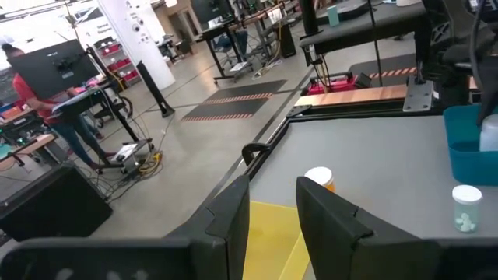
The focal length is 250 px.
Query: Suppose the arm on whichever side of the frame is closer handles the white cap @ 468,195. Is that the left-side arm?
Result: no
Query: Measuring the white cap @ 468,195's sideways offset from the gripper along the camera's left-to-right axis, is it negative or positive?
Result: positive
